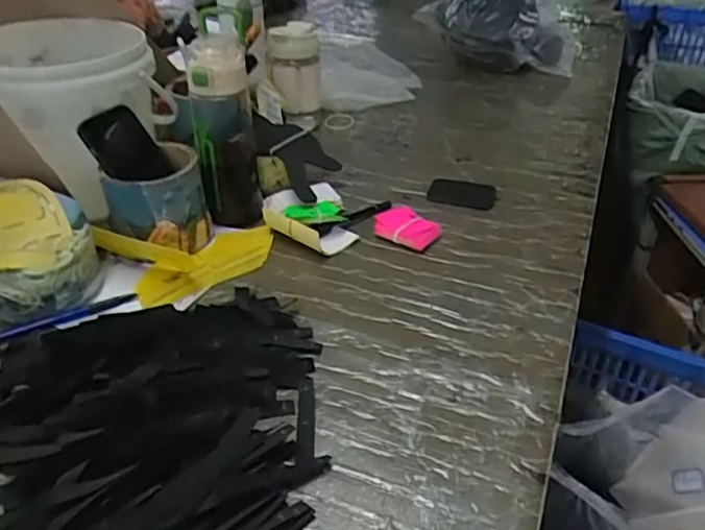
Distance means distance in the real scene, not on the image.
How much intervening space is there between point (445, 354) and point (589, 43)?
1.123 meters

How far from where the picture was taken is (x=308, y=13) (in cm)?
167.7

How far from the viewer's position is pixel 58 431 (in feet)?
1.541

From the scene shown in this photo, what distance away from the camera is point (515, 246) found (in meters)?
0.717

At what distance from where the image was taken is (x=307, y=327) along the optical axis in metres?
0.596

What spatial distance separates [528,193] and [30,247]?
0.606 metres

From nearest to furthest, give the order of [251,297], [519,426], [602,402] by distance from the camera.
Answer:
[519,426]
[251,297]
[602,402]

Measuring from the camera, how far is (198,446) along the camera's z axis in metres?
0.459

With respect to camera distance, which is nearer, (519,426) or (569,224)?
(519,426)

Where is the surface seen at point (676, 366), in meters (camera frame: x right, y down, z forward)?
(0.439, 0.138, 0.825)

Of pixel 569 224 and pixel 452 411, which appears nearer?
pixel 452 411

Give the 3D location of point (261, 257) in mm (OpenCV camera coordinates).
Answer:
(-104, -9, 693)

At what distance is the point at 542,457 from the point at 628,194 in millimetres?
1090

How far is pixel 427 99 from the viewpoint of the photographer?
107.7 cm

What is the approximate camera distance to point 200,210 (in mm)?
699

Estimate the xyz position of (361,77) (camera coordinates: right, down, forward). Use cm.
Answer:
(1.7, -36.3, 117.9)

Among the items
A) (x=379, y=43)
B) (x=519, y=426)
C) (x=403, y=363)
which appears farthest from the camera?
(x=379, y=43)

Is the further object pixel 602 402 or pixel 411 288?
pixel 602 402

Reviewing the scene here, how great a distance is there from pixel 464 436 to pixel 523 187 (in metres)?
0.454

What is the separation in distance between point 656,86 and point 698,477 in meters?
1.226

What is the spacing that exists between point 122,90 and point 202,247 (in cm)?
20.0

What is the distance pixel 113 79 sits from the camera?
2.226 ft

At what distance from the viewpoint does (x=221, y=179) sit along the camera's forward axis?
0.757 m
